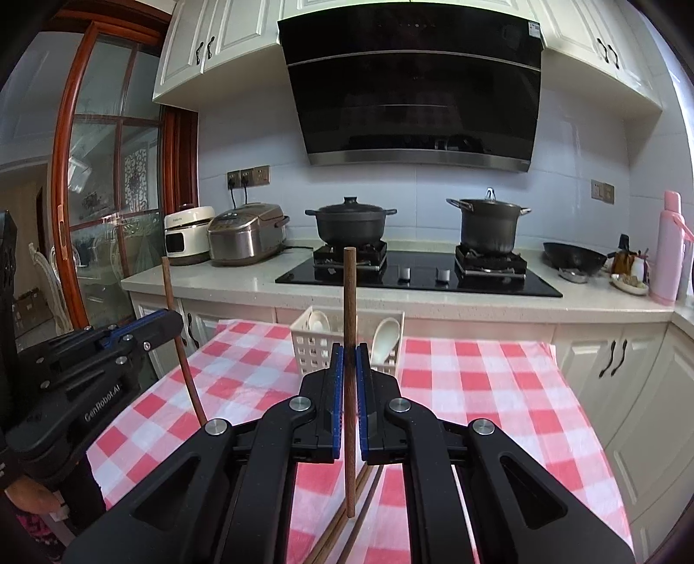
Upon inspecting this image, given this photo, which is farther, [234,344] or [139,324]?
[234,344]

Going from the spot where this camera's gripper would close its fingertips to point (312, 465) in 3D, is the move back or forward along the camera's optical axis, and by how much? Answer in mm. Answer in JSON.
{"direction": "forward", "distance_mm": 160}

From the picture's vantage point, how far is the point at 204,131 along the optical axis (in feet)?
3.80

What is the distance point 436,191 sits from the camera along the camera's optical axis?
102.8cm

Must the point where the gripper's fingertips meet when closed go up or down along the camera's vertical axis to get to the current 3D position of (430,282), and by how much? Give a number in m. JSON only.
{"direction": "up", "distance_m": 0.048}

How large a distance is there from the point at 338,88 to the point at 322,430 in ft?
3.30

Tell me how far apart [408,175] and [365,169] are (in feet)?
0.60

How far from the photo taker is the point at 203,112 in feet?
3.67

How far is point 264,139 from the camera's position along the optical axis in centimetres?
110.9

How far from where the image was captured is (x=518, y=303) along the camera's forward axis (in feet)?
1.74

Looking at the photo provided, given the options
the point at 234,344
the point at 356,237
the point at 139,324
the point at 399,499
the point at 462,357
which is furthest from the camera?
the point at 356,237

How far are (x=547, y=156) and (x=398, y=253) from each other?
0.84 m

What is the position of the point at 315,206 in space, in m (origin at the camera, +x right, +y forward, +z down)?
(-0.150, 1.168, -0.361)

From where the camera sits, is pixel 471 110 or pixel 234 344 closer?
pixel 234 344

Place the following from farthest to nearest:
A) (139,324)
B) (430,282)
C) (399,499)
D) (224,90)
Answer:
(224,90)
(430,282)
(399,499)
(139,324)

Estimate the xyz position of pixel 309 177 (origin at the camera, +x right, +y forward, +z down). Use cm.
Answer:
(-17.9, 112.9, -49.3)

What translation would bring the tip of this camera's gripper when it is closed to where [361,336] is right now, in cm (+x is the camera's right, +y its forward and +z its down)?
(1.8, 28.8, 4.2)

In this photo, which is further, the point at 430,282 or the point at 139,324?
the point at 430,282

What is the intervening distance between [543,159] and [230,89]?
147.7 cm

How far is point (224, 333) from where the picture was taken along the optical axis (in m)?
0.65

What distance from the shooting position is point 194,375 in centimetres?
46.4

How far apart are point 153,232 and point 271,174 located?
0.83 m

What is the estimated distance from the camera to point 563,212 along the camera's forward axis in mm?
895

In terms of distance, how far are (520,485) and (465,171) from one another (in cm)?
115.4

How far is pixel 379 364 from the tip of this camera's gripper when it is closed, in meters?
0.22

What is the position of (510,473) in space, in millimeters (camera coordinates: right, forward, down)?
(46, 51, 53)

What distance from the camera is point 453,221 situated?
3.445ft
